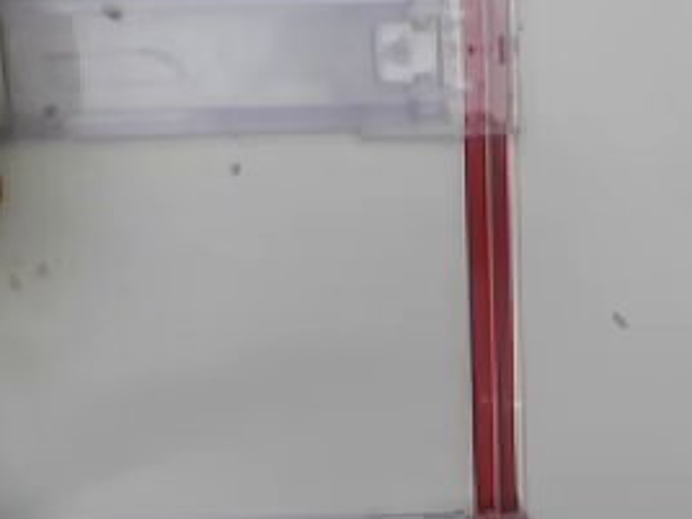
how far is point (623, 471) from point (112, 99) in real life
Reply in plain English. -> The Euclidean distance from point (112, 99) to point (623, 471) measures 146 millimetres.
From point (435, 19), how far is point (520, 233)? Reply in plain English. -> Measured point to point, point (435, 19) and point (520, 233) are 53 millimetres apart.
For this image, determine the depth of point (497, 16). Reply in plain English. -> In camera coordinates, point (497, 16) has a depth of 280 millimetres.
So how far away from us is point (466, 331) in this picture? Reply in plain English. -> Looking through the camera, point (466, 331) is about 292 millimetres away.
